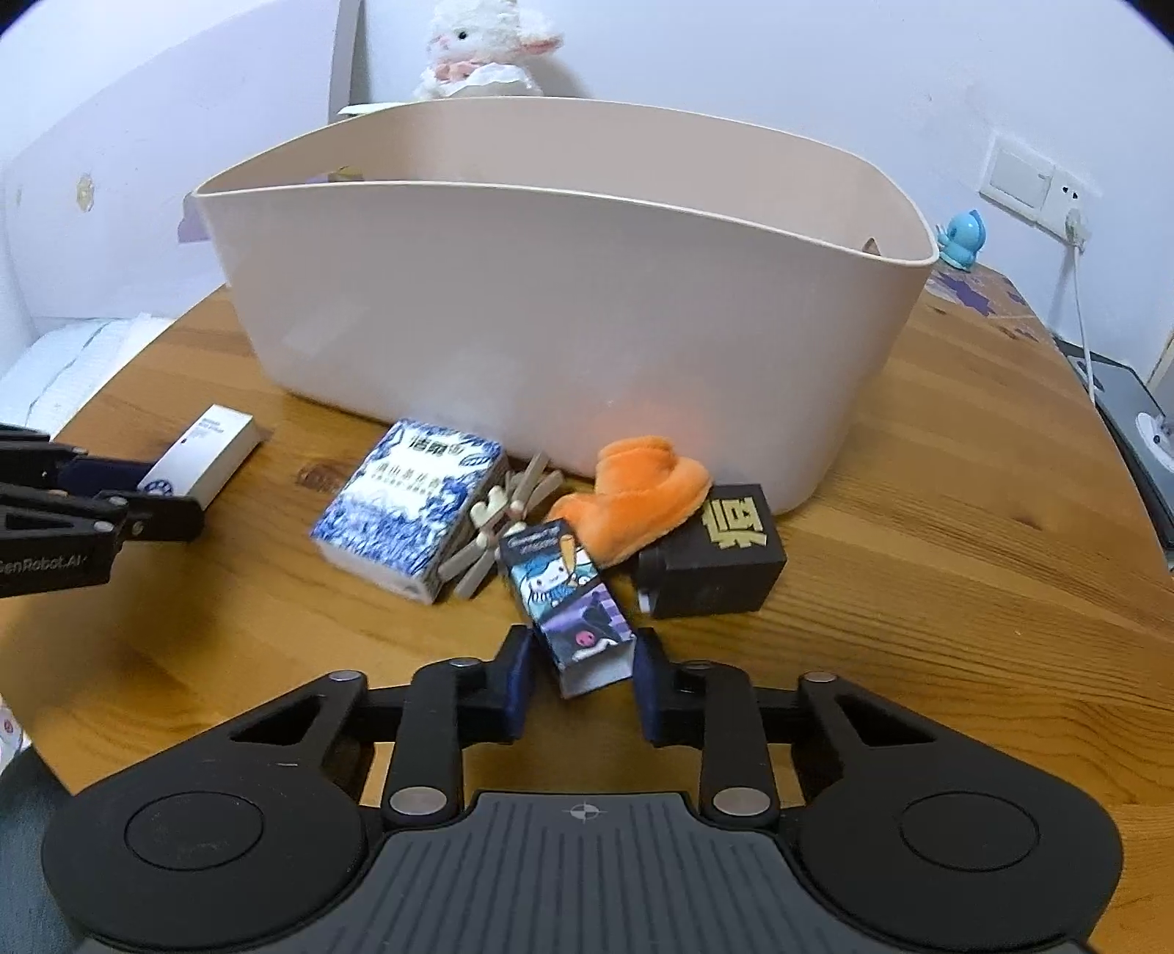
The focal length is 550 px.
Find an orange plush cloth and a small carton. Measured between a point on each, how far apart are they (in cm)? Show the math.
Orange plush cloth: at (650, 488), depth: about 15.4 cm
Small carton: at (556, 581), depth: about 14.5 cm
Difference in the image plane: about 3.6 cm
Depth difference = 15.4 - 14.5 = 0.9 cm
Straight-line distance = sqrt(difference in the image plane^2 + depth difference^2) = sqrt(3.6^2 + 0.9^2) = 3.7 cm
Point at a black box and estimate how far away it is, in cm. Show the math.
Location: (723, 561)
Opposite edges: (638, 556), (782, 544)
Size in the image = sqrt((782 - 638)^2 + (556 - 544)^2) = 144 px
Real size: about 4.5 cm
Distance = focal length * real size / size in the image = 550 * 4.5 / 144 = 17.2 cm
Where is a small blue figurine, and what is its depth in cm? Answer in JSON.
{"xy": [960, 243], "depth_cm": 43.4}
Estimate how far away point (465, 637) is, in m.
0.17
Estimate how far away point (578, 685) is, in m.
0.13
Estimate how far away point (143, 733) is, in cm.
13.5
